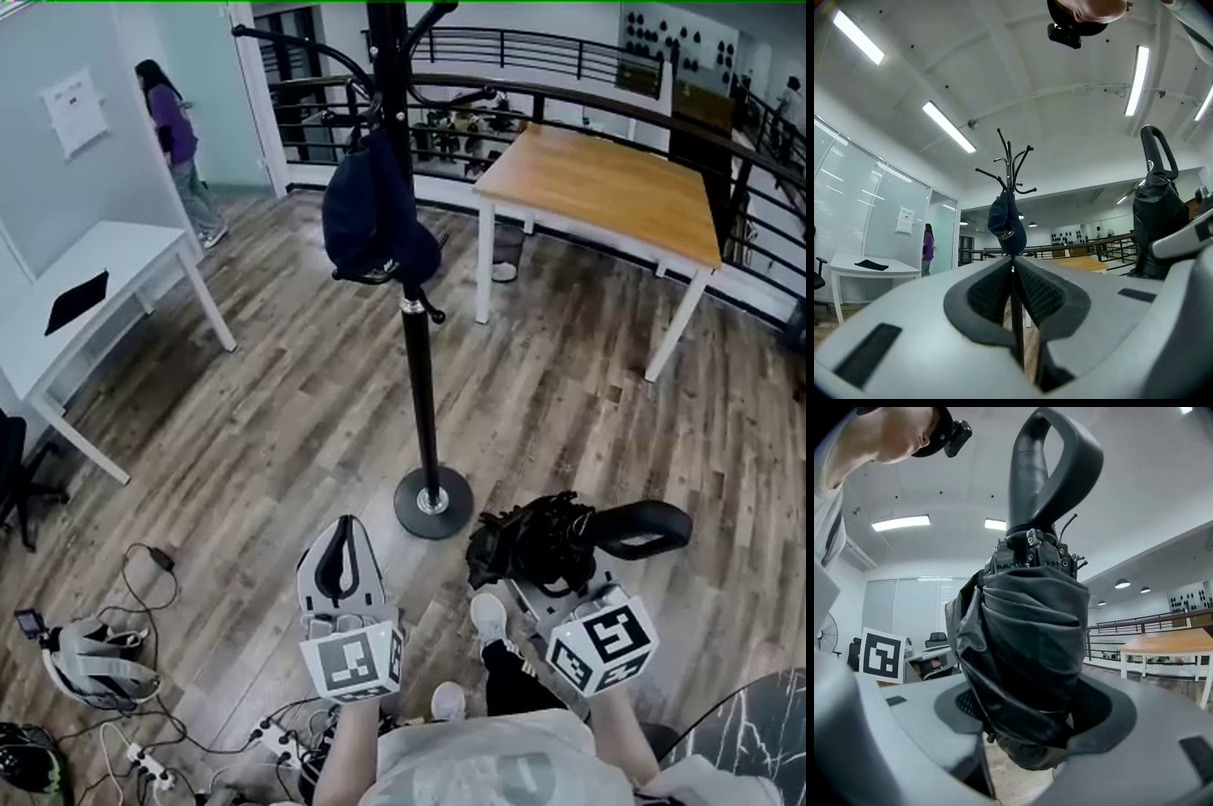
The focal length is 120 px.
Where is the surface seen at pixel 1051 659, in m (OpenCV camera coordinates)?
(0.024, 0.035, 0.070)

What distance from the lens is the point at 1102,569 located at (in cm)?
214.0

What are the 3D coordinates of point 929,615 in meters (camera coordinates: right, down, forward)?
(-2.043, 0.209, 2.614)

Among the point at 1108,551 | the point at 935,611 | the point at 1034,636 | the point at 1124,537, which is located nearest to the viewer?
the point at 1034,636

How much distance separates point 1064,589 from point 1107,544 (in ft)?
10.151

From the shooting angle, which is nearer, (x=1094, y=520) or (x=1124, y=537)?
(x=1124, y=537)

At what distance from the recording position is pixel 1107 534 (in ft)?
6.166

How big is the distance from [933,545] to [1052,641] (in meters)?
3.627

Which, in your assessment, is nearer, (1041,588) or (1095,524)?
(1041,588)

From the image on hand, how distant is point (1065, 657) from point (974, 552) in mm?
3591

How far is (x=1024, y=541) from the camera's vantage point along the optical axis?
9.2 cm

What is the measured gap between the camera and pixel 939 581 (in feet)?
9.143

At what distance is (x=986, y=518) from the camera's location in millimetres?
1783

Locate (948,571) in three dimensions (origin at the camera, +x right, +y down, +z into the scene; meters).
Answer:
(-1.686, -0.891, 2.876)

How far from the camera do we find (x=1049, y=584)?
76mm

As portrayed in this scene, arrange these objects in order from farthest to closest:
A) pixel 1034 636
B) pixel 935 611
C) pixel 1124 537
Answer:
pixel 935 611 > pixel 1124 537 > pixel 1034 636

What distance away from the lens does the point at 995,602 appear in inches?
3.22

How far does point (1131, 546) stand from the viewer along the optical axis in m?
1.445

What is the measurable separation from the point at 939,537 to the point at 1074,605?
3504 mm

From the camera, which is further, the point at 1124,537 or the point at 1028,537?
the point at 1124,537

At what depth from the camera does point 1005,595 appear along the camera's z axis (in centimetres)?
8.1

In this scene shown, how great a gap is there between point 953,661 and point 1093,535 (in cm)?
338.7

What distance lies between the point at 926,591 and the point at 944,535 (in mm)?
1411
